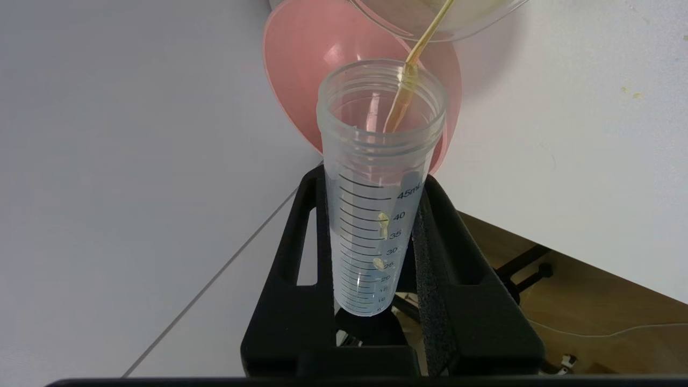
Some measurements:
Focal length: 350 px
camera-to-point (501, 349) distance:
2.5 inches
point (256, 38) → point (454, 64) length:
7.8 inches
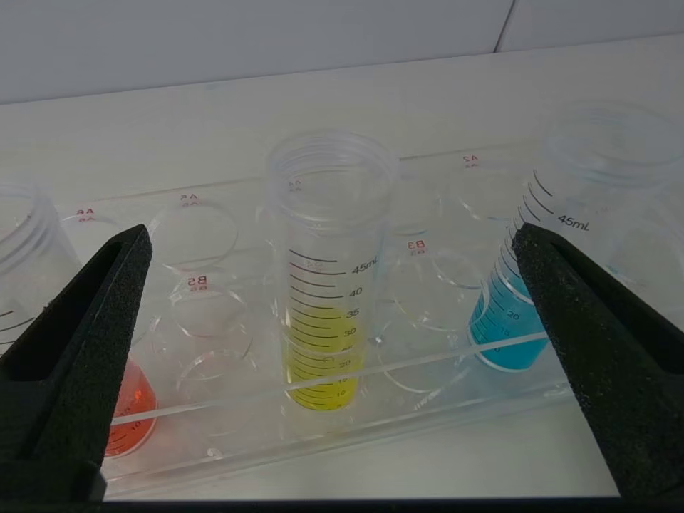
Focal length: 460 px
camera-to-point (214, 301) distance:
8.6 inches
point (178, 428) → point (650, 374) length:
6.4 inches
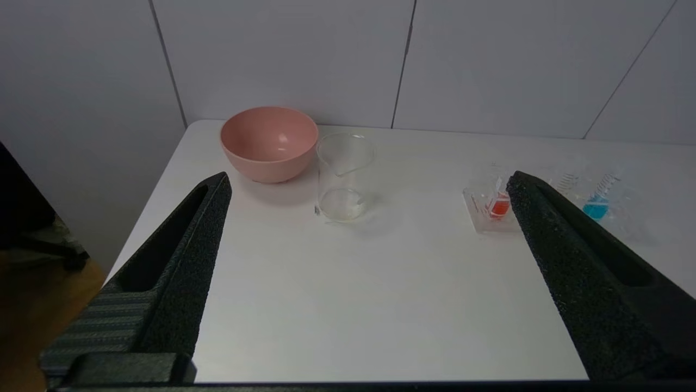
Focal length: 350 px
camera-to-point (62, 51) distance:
22.5 inches
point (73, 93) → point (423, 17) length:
24.8 inches
